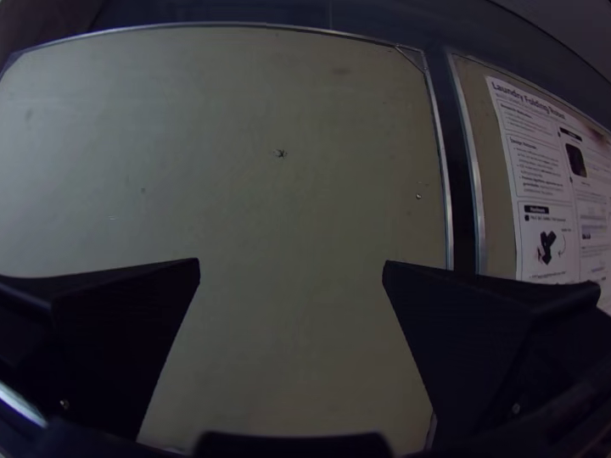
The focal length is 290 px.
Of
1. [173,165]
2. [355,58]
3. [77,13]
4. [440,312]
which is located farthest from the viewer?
[77,13]

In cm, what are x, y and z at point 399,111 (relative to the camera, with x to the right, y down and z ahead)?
(23.0, -27.8, 63.9)

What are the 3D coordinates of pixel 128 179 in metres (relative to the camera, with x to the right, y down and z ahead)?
(-0.380, -0.098, 0.539)

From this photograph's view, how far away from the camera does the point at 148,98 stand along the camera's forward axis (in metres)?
0.574

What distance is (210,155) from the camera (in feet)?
1.867

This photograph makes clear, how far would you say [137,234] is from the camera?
0.525m

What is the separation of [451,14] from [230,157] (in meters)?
1.834

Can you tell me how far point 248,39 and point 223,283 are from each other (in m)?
0.605

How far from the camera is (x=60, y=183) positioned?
51.3 cm

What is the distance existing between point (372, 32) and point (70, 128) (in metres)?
1.381

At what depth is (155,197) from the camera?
541 millimetres

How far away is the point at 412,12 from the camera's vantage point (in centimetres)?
128.4

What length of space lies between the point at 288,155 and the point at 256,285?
26.8 centimetres

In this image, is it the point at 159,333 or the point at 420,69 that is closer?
the point at 159,333

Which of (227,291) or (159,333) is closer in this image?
(159,333)

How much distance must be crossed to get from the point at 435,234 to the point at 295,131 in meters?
0.378

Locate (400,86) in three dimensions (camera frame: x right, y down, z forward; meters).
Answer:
(0.250, -0.359, 0.655)

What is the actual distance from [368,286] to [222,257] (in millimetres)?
285

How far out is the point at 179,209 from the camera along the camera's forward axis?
1.783ft

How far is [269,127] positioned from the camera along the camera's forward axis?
0.594 metres

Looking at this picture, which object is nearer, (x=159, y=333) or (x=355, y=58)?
(x=159, y=333)

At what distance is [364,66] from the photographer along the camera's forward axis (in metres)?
0.654

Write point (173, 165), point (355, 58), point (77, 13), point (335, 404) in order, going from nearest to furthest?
point (335, 404) < point (173, 165) < point (355, 58) < point (77, 13)
